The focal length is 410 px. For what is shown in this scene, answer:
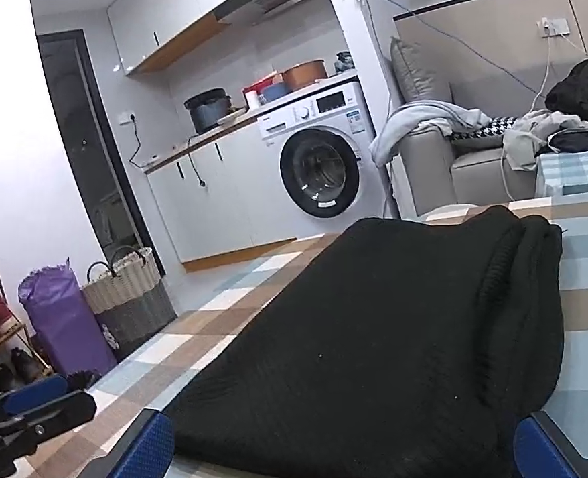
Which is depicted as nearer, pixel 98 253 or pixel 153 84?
pixel 98 253

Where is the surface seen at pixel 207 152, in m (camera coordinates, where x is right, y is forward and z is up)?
(-0.687, 3.144, 0.694)

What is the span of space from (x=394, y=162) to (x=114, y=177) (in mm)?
2455

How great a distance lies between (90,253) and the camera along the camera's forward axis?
2212 mm

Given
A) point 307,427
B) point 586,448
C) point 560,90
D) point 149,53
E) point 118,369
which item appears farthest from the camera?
point 149,53

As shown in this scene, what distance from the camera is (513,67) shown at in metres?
2.412

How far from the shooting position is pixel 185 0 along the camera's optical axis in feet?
9.401

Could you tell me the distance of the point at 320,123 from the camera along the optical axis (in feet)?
8.289

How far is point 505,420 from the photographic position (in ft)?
0.504

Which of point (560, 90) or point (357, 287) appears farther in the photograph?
point (560, 90)

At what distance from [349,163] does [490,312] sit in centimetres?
225.0

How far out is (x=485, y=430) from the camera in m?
0.145

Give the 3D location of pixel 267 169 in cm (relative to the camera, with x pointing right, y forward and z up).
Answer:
(-19.4, 290.4, 49.8)

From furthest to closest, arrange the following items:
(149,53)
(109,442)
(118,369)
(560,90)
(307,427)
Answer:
(149,53), (560,90), (118,369), (109,442), (307,427)

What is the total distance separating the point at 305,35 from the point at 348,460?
338.5 cm

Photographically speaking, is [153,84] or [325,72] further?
[153,84]

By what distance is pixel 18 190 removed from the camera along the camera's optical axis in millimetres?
1865

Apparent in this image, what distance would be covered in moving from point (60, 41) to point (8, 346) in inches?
108.40

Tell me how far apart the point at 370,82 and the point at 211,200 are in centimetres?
159.4

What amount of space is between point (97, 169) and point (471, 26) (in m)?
3.218

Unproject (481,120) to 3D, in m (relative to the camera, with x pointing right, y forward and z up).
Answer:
(1.033, 2.077, 0.709)

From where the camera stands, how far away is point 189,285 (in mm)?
3252

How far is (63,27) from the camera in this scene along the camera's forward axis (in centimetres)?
288.7
